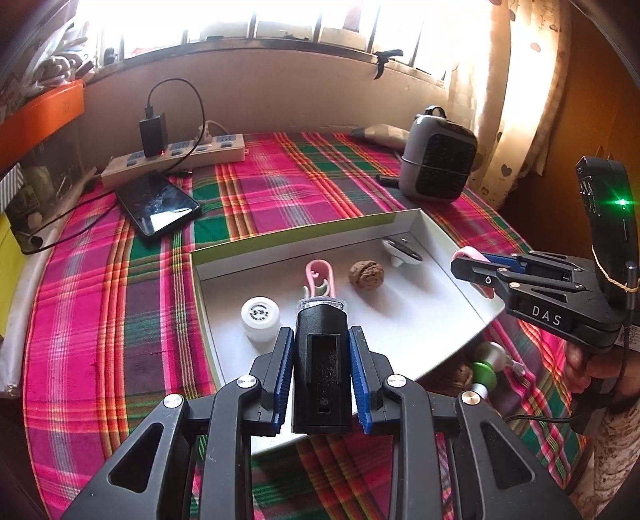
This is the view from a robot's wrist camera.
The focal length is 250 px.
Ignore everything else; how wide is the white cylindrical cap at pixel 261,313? Probably around 2.5 centimeters.
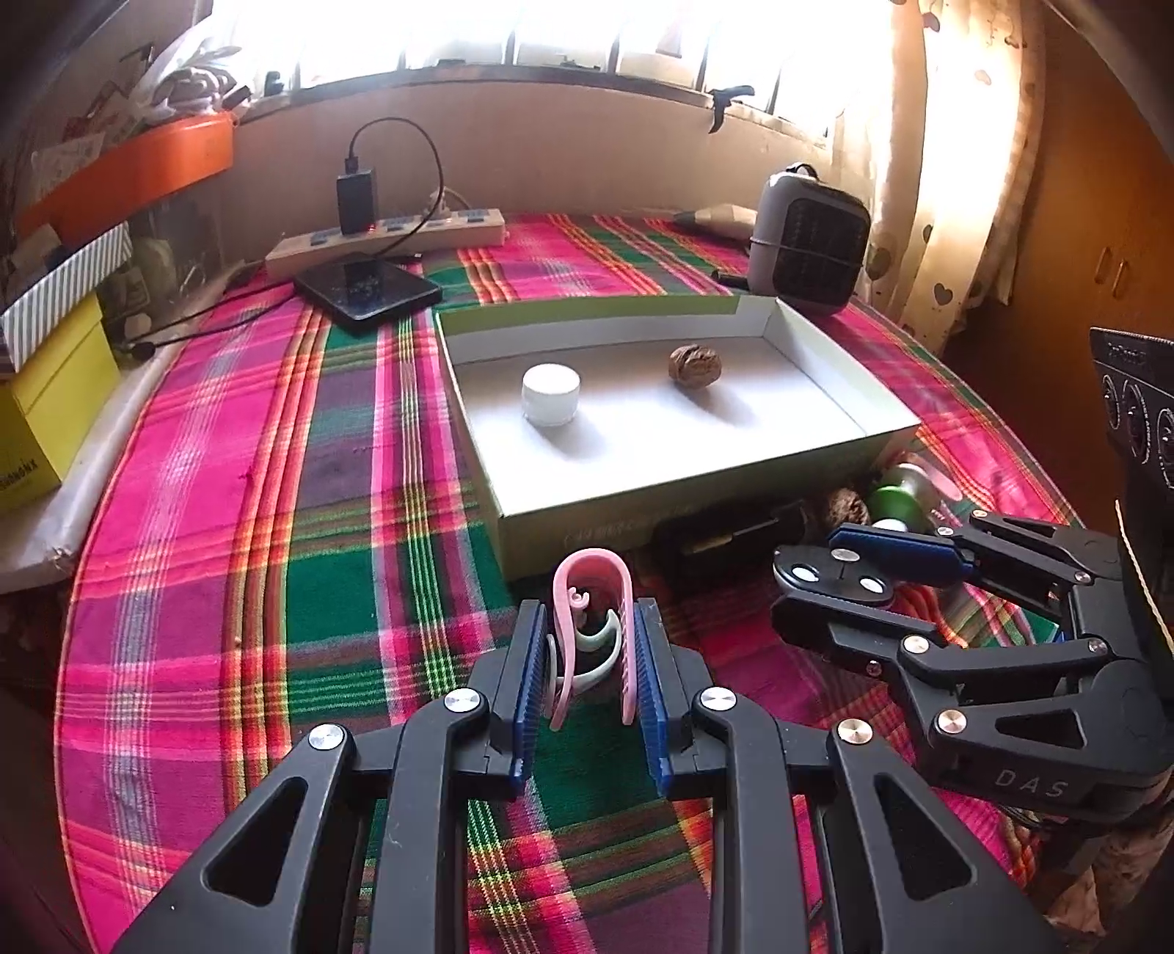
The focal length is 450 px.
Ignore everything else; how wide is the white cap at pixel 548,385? Probably around 2.6 centimeters.
